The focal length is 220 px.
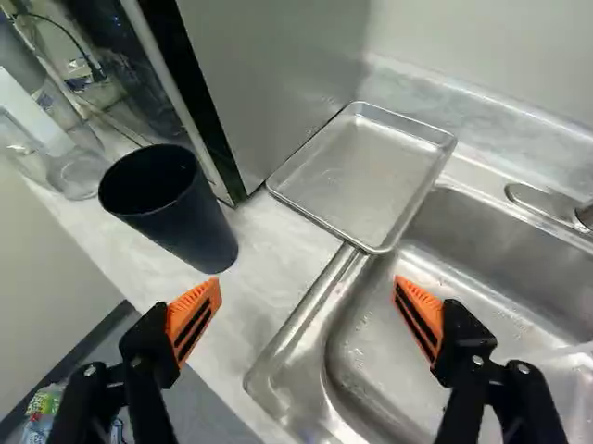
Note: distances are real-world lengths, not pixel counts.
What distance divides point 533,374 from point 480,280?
0.496 m

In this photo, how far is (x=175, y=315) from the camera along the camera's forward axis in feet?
0.423

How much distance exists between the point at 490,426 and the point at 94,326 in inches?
57.91

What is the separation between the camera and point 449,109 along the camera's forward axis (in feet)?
1.403

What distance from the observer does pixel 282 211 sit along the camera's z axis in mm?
381

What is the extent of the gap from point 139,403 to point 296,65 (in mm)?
362

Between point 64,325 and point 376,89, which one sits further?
point 64,325

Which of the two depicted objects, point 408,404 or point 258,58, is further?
point 408,404

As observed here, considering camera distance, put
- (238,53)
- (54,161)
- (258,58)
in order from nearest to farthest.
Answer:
(238,53), (258,58), (54,161)

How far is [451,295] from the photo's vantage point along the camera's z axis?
50.3cm

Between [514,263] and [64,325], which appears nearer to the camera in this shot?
[514,263]

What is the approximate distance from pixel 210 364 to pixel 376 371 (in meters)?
0.328

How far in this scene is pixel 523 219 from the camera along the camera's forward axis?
1.214 feet

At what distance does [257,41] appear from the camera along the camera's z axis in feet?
0.747

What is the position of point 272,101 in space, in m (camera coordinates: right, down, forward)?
(-0.042, -0.173, 0.292)

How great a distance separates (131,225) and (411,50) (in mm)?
546

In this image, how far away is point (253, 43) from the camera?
8.89 inches

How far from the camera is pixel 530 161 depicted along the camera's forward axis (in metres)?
0.404

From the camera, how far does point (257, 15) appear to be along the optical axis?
0.213 meters

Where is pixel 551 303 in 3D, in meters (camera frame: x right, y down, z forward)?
(0.495, 0.146, 0.427)

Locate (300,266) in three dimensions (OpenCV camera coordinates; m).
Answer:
(-0.006, 0.054, 0.331)

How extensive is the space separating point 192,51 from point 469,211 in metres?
0.481

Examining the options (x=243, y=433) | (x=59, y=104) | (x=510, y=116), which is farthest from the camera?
(x=243, y=433)
